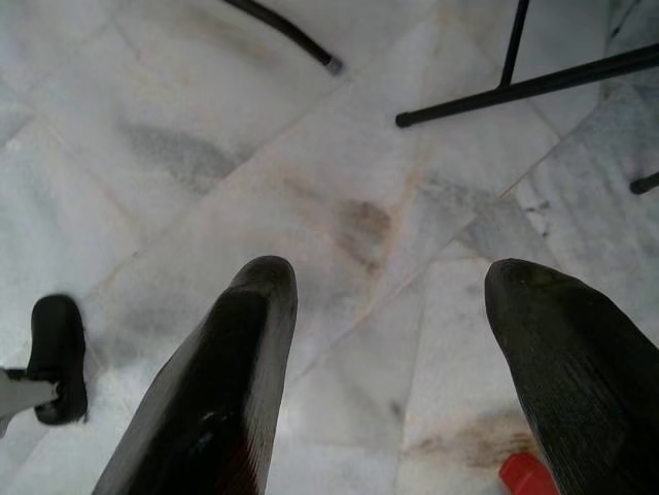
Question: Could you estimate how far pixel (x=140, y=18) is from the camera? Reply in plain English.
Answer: Pixel (x=140, y=18) is at a depth of 68.4 centimetres.

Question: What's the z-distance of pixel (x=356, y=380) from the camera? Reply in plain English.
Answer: Relative to the camera, pixel (x=356, y=380) sits at a depth of 67.0 centimetres.

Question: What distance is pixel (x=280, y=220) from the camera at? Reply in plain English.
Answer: The image puts pixel (x=280, y=220) at a depth of 67.3 centimetres.

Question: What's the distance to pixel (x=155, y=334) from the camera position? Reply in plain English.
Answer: The distance from the camera to pixel (x=155, y=334) is 65.0 centimetres.

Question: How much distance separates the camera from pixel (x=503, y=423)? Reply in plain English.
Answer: Pixel (x=503, y=423) sits 68.3 centimetres from the camera.

